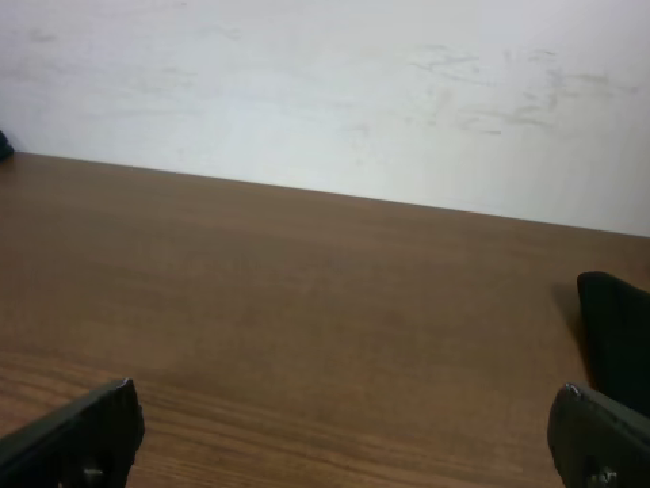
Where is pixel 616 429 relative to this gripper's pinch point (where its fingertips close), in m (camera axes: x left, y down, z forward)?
(-0.045, -0.003, -0.024)

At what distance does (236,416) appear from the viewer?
0.299m

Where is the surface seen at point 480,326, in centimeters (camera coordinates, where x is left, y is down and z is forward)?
(-14.1, 7.4, 39.3)

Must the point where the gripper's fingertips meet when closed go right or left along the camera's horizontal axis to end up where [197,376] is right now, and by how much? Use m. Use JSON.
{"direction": "left", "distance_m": 0.098}

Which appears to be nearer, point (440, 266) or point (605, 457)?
point (605, 457)

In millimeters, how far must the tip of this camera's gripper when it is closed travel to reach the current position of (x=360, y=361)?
262

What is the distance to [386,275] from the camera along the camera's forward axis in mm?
458

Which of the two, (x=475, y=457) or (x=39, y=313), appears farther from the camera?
(x=39, y=313)

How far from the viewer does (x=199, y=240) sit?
19.86 inches

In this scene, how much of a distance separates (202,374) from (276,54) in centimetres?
41.7

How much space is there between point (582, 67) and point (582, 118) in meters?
0.061

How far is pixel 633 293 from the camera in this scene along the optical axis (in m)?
0.409

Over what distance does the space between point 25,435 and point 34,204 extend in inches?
23.30

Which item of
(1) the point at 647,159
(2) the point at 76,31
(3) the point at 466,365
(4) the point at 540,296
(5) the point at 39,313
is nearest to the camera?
(3) the point at 466,365

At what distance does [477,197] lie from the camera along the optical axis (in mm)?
601

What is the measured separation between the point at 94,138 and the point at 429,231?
521mm

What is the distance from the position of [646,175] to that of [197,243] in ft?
1.861

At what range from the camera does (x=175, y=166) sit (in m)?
0.674

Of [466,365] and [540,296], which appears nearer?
[466,365]

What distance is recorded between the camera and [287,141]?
62.0cm

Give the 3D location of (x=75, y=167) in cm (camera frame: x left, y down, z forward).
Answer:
(37.3, -11.4, 67.0)

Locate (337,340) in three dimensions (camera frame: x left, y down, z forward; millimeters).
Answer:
(-11, 81, 369)

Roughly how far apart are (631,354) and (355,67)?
0.434m

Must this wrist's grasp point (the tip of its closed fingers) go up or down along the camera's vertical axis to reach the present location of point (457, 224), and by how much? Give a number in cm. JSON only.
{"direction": "up", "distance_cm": 6.0}

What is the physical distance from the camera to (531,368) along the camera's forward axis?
34.9 centimetres

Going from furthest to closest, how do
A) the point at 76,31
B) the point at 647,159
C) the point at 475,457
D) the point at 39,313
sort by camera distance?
the point at 76,31 → the point at 647,159 → the point at 39,313 → the point at 475,457

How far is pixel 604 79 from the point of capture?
505 millimetres
